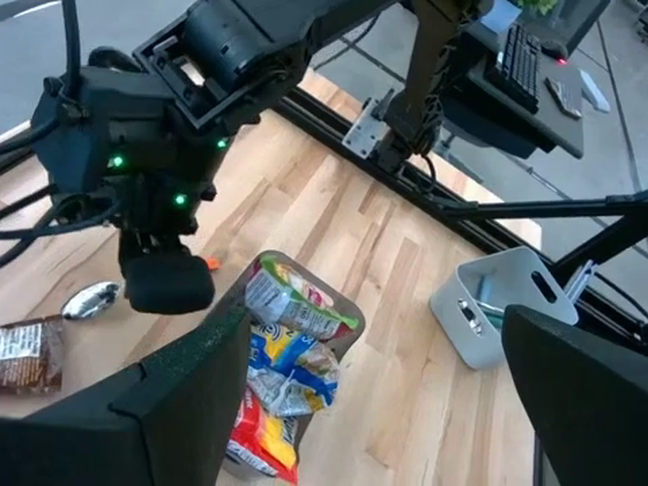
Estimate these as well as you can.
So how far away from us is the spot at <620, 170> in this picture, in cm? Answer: 352.3
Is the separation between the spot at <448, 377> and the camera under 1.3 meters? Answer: Yep.
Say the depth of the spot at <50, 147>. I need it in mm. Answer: 274
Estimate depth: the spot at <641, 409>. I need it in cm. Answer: 6.2
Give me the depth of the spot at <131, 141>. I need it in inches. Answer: 10.6
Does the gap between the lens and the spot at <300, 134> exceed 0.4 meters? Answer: Yep.
